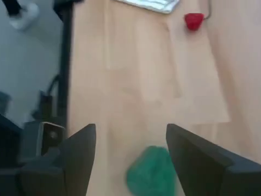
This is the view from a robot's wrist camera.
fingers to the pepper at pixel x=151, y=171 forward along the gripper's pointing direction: 1.0 inches
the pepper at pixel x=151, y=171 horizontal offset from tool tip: Right 0.8 inches
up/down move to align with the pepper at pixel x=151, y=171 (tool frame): Down 2.3 inches
